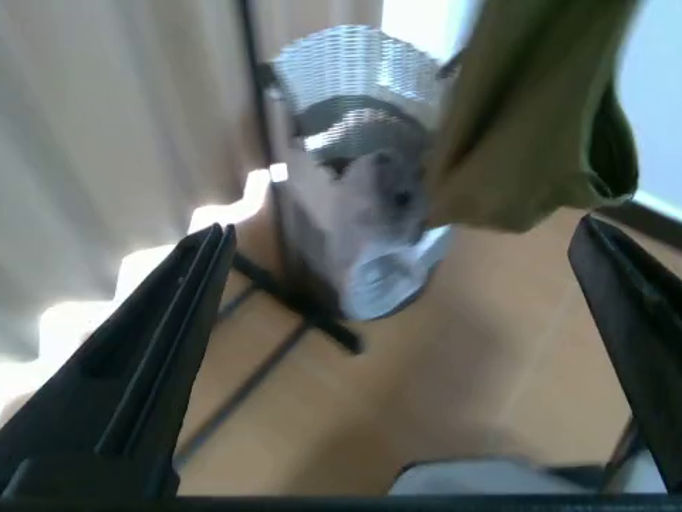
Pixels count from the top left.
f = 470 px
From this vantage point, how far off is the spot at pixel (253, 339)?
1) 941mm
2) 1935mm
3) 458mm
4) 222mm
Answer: 1) 941mm
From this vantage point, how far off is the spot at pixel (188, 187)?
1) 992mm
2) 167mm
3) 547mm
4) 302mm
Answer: 1) 992mm
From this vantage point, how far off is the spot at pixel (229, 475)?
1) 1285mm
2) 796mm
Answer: 2) 796mm
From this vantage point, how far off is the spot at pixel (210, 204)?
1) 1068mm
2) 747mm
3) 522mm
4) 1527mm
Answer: 1) 1068mm
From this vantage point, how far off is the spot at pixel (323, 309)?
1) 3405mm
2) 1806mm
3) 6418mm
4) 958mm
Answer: 4) 958mm
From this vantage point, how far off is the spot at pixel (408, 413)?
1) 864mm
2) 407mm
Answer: 1) 864mm
